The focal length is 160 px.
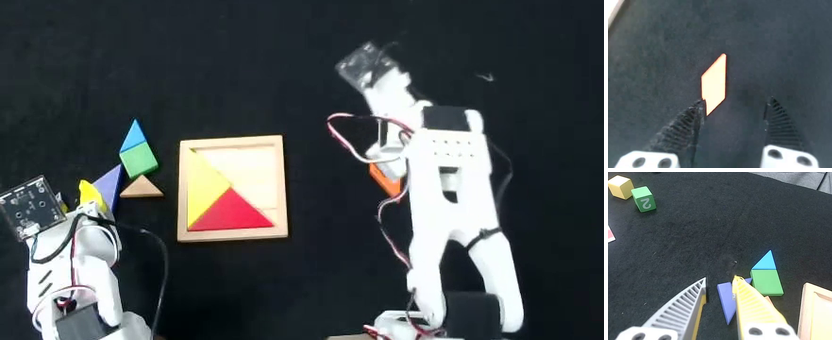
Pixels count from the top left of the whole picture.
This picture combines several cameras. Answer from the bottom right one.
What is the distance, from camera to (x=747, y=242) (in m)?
0.245

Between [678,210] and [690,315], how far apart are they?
226 millimetres

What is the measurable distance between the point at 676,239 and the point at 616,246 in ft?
0.273

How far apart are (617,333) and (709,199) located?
0.250 metres

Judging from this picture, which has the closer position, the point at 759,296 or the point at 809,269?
the point at 759,296

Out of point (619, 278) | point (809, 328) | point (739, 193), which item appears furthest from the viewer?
point (739, 193)

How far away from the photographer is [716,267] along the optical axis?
0.708 ft

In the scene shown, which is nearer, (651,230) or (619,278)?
(619,278)

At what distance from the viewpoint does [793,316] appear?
0.183 m

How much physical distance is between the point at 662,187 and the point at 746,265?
0.234m

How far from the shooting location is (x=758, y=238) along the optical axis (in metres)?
0.251

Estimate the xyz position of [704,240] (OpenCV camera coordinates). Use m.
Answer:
(-0.017, -0.021, 0.243)

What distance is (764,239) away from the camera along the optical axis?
9.90 inches

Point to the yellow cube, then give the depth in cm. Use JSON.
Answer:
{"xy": [620, 186], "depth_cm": 26.4}

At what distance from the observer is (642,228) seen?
9.79 inches

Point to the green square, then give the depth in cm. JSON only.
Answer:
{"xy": [766, 281], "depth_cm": 19.8}

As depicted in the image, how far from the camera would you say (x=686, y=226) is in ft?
0.844

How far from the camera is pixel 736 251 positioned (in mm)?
233

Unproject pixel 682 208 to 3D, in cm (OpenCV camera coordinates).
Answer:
(-6.0, -8.1, 28.3)
